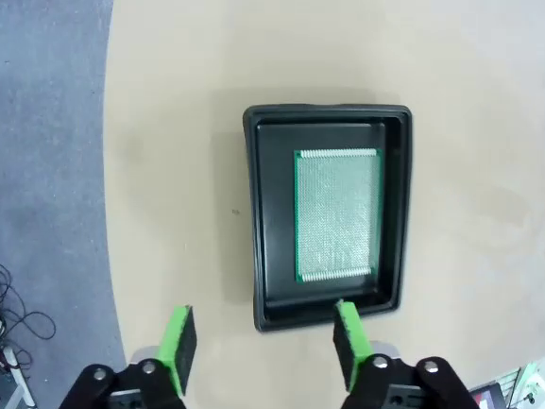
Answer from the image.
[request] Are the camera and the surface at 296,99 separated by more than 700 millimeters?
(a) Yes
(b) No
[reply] b
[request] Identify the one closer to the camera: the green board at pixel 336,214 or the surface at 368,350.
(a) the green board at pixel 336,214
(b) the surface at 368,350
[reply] b
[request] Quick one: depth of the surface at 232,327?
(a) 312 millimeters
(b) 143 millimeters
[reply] a
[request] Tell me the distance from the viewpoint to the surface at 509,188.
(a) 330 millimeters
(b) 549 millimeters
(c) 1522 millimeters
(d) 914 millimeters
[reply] a
